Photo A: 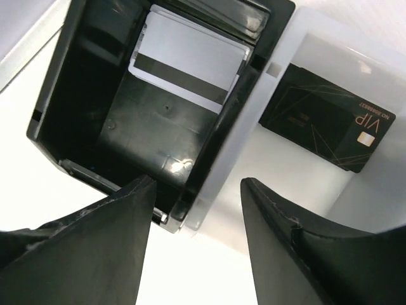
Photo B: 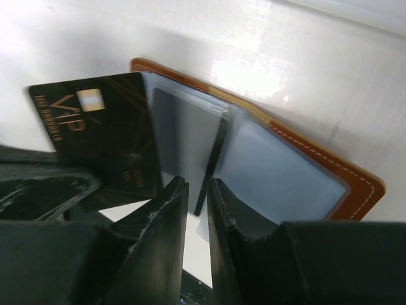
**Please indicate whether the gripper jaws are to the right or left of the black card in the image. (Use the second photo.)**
right

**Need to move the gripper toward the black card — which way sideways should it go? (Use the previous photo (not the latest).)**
right

